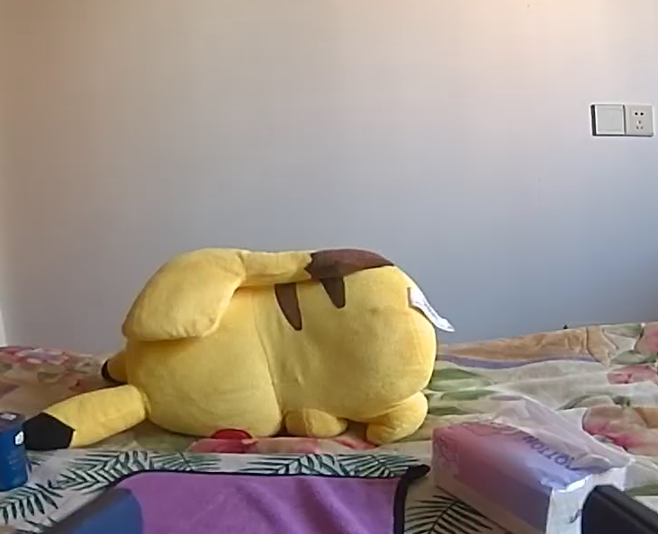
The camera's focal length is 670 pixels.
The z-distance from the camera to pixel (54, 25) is 1.86 metres.
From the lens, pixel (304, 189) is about 1.80 metres away.
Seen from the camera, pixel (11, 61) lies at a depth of 1.90 metres.
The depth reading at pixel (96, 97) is 1.86 metres.
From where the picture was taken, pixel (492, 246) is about 1.73 metres away.
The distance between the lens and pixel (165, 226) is 1.89 metres.
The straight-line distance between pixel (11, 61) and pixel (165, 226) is 0.78 metres.
